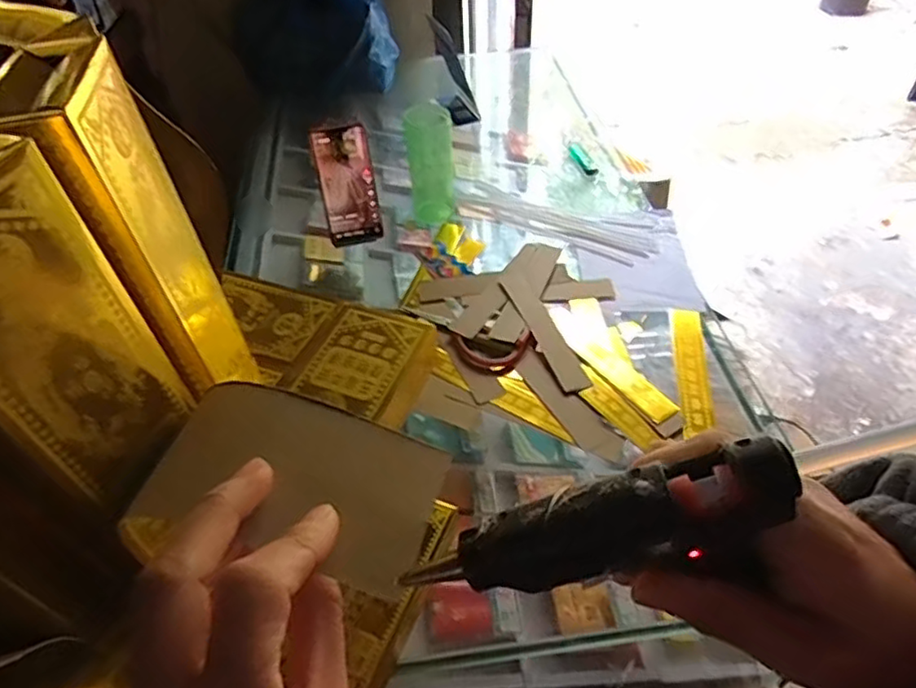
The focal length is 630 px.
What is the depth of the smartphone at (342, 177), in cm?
85.0
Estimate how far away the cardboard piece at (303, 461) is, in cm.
23.5
